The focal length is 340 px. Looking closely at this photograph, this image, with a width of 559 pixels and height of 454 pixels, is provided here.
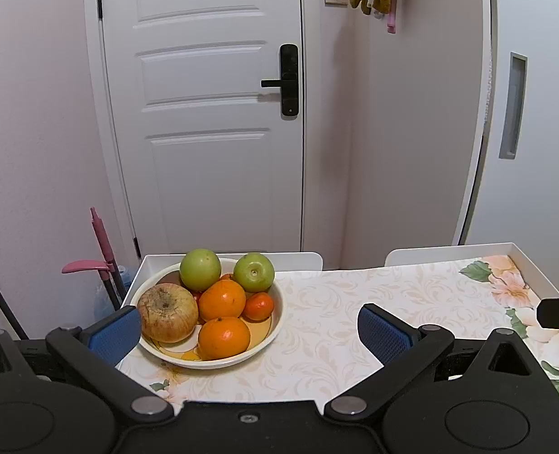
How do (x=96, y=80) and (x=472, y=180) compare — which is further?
(x=96, y=80)

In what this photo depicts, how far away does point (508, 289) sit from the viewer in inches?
18.55

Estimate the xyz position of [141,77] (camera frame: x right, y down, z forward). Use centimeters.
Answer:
(-51.6, -57.7, 112.8)

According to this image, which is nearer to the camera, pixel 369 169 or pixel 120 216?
pixel 369 169

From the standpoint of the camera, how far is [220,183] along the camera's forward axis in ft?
4.474

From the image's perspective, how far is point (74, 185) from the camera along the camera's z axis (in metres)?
1.022

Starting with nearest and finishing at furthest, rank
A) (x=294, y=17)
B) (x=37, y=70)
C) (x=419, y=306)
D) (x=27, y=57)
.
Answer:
(x=419, y=306)
(x=27, y=57)
(x=37, y=70)
(x=294, y=17)

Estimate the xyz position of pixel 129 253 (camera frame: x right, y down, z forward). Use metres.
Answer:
(-0.705, 0.124, 1.483)

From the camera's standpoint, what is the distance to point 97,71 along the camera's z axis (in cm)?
107.6

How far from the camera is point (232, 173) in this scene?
134.6cm

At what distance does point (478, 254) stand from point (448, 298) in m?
0.134

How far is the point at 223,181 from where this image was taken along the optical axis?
1.362 m

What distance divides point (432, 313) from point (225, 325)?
11.51 inches

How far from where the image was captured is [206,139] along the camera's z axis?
4.171 feet

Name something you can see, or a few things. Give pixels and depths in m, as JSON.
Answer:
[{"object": "cream bowl", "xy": [274, 327], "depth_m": 0.390}, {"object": "wrinkled brownish apple", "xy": [168, 313], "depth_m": 0.352}, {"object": "small tangerine", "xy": [258, 306], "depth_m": 0.410}, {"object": "white door", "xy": [204, 99], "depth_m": 1.194}]

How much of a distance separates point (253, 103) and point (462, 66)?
0.856 m

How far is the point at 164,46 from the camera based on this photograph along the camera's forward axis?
3.550 feet

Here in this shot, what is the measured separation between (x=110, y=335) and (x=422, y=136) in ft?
2.490
